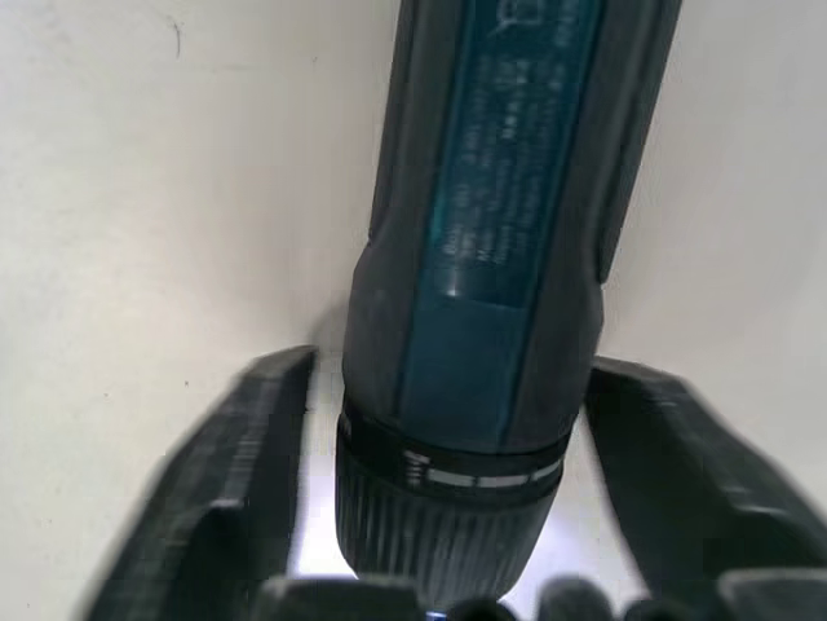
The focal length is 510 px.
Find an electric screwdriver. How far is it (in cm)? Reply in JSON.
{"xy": [521, 100], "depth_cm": 5.8}
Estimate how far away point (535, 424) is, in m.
0.073
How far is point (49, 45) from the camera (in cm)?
8.0
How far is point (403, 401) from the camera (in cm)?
7.3
